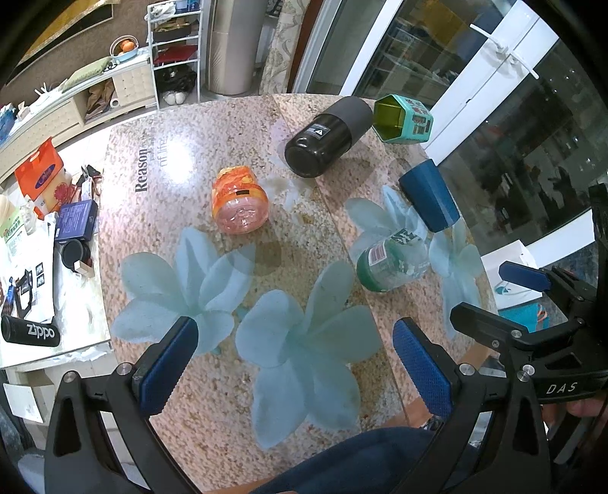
- How far away from the viewer does the round table at 235,126 sit (cm)? Answer in a sentence.
- It's roughly 34.1 cm from the lens.
- Report the depth difference of the black flask at 326,136 with respect to the orange plastic cup at 238,199. (Unit: cm) Answer in a sentence.
- The gap is 6.0 cm.
- The dark blue cup at 429,195 or the spot at pixel 165,329: which one is farther away from the camera? Answer in a sentence.
- The more distant is the dark blue cup at 429,195.
- Could you estimate how far the teal hexagonal tin at 403,120 is from the camera (cm)? Tell me briefly.
- Looks like 34.8 cm.
- Does the spot at pixel 309,145 fall at a range of less than 43 cm from the camera?
- yes
